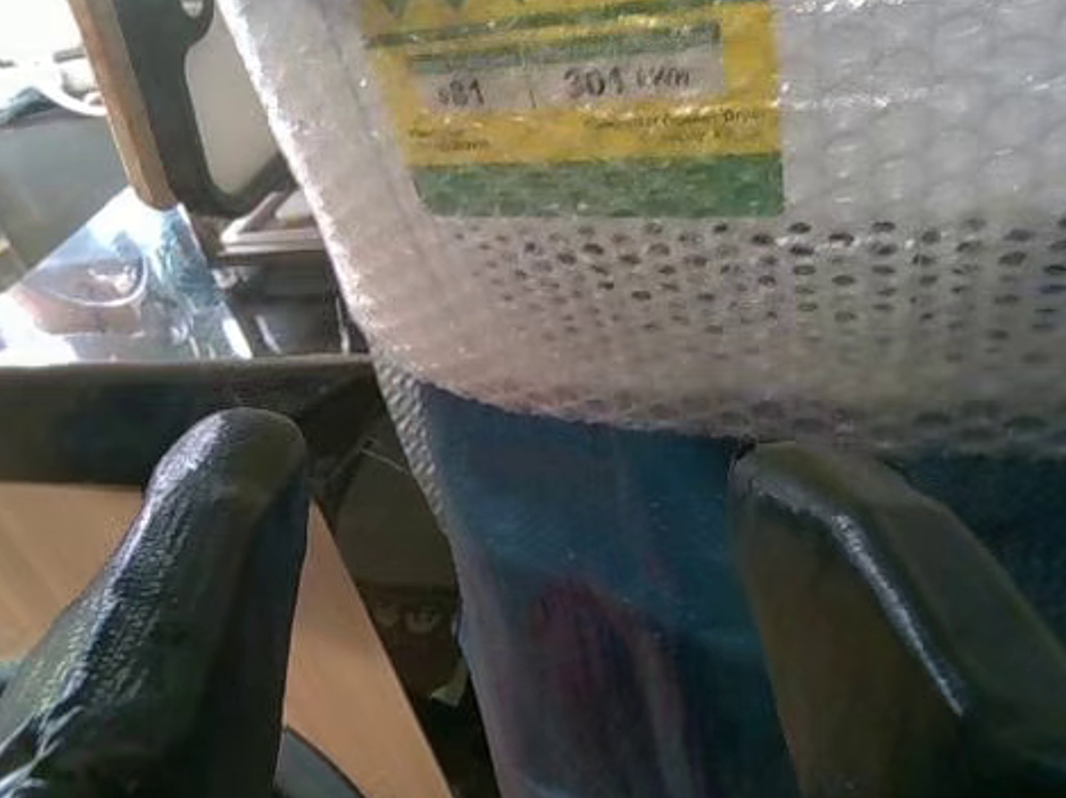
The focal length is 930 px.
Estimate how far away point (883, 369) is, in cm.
19.8
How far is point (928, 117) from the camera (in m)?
0.157
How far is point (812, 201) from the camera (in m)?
0.175
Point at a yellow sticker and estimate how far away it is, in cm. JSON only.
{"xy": [569, 32], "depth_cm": 17.0}
